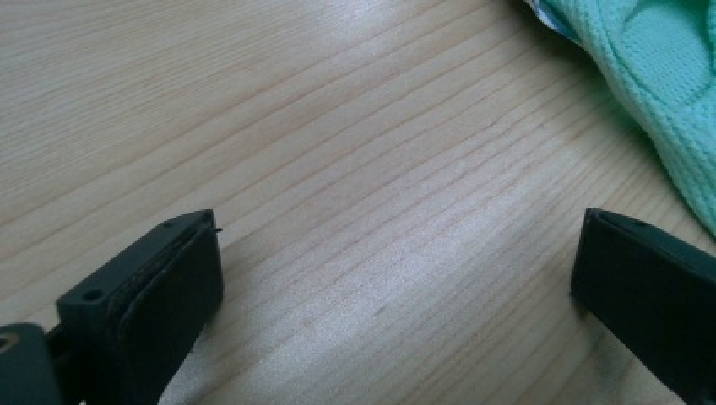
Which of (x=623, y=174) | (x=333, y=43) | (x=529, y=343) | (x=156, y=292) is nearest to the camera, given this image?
(x=156, y=292)

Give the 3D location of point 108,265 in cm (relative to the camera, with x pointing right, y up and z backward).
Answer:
(-4.3, -1.1, -6.2)

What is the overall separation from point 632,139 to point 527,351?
0.260 ft

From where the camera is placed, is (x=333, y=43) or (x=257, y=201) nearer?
(x=257, y=201)

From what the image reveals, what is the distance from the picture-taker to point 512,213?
0.351ft

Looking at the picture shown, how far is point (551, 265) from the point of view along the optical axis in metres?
0.100

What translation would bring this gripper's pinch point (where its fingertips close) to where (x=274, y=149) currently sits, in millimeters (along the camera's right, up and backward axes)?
(-36, 25, -4)

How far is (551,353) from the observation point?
0.090 m

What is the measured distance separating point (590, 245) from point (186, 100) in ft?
0.421

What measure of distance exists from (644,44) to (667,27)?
0.014 meters

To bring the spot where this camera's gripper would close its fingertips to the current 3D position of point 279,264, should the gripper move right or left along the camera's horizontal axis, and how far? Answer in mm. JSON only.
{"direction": "left", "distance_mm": 31}

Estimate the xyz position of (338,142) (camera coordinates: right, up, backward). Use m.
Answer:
(-0.006, 0.019, -0.118)

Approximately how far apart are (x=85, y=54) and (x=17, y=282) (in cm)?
8.8

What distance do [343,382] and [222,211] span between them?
2.30 inches

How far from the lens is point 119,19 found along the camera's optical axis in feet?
0.481

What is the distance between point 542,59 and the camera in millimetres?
133

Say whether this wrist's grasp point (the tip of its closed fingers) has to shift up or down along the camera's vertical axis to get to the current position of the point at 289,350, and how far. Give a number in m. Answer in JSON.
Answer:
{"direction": "down", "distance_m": 0.029}

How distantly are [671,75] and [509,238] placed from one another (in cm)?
8.4

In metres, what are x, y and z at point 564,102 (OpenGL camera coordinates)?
(0.071, 0.035, -0.125)

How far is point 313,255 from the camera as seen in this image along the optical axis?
0.102 m

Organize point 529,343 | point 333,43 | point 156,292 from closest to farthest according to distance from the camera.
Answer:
point 156,292
point 529,343
point 333,43

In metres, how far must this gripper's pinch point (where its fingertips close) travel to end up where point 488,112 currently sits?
0.052

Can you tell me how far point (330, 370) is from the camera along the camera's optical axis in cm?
8.9

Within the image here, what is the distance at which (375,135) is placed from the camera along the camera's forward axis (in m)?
0.120

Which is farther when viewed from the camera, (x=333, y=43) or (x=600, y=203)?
(x=333, y=43)

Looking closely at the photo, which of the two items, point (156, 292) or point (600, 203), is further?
point (600, 203)

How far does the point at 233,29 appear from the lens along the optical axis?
142mm
